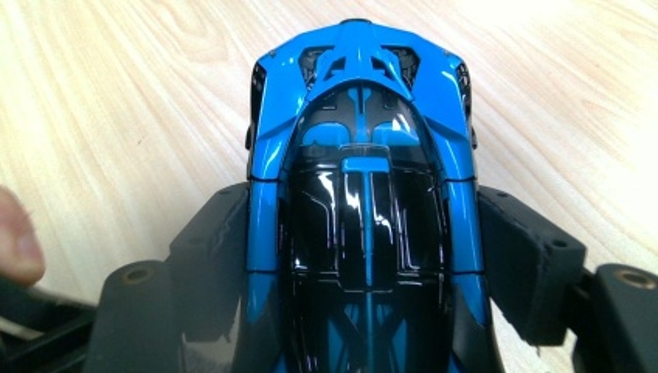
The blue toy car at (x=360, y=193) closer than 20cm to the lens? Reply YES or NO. YES
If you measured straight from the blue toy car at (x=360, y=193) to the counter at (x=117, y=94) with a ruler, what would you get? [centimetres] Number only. 23.0
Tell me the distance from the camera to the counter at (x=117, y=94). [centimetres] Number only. 23.5
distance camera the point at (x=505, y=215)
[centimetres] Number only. 7.6
